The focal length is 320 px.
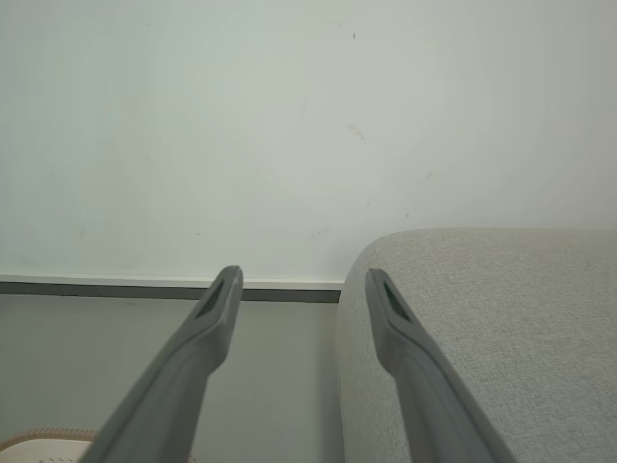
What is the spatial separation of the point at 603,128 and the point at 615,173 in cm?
10.9

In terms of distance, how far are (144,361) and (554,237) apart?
2.363ft

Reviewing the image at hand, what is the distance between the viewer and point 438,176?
24.74 inches

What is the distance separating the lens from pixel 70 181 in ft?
2.074

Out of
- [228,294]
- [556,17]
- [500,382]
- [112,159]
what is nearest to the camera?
[228,294]

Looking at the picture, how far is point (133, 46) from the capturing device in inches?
20.38

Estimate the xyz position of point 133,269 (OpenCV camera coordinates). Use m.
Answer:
(-0.419, 0.091, 0.736)

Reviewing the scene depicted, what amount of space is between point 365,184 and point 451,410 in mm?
597

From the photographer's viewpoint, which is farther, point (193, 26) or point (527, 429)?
point (193, 26)

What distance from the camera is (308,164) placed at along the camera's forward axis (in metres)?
0.616

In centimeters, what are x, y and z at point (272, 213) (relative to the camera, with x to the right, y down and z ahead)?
(-7.7, -3.8, 66.7)

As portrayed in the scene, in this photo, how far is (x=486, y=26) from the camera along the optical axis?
1.651 feet

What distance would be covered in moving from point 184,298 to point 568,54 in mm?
924

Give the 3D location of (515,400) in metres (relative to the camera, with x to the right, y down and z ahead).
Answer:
(0.141, 0.116, 0.208)

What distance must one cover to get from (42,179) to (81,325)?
33.1cm

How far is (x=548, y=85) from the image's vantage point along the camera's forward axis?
54.3cm

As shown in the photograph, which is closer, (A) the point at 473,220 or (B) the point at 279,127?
(B) the point at 279,127

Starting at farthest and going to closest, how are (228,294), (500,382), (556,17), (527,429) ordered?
(556,17) > (500,382) > (527,429) > (228,294)

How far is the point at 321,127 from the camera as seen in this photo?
0.583 meters

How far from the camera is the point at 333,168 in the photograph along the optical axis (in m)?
0.620

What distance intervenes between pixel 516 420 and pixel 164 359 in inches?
9.12

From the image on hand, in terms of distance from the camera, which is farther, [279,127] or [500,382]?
[279,127]

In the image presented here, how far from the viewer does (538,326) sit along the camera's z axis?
25.6 cm
